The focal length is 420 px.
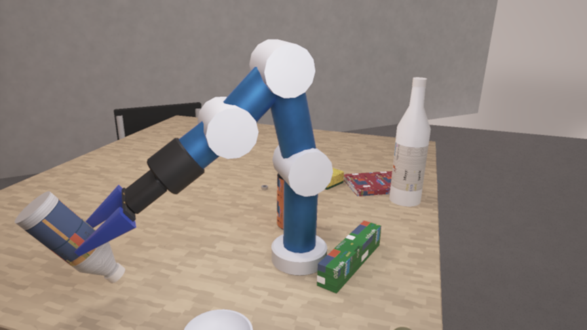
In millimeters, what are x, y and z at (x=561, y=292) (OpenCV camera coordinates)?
(1350, 643, 2139)

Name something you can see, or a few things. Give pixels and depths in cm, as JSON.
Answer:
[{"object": "book", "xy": [369, 183], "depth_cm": 112.0}, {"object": "box", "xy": [348, 256], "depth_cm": 73.0}, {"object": "bottle", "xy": [67, 236], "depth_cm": 60.5}]

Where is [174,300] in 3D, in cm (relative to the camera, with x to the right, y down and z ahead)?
(-19.2, 21.9, 68.5)

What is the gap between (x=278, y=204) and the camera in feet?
2.924

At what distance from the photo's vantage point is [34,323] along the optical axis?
0.631 m

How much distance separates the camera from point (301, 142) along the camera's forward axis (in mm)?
681

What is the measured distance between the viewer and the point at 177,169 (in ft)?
2.056

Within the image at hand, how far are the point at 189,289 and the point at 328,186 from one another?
0.498 metres

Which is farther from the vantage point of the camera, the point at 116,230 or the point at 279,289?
the point at 279,289

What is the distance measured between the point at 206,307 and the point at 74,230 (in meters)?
0.228

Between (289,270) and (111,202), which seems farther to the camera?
(289,270)

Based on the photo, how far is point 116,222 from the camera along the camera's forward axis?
598mm

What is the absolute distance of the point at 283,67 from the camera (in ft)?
2.020

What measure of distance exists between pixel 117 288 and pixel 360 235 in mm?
437

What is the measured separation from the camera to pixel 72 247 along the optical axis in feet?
2.004

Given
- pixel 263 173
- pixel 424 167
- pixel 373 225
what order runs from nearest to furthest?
pixel 373 225 < pixel 424 167 < pixel 263 173

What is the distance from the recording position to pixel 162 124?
1.664 m

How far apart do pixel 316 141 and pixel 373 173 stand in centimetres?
36.8
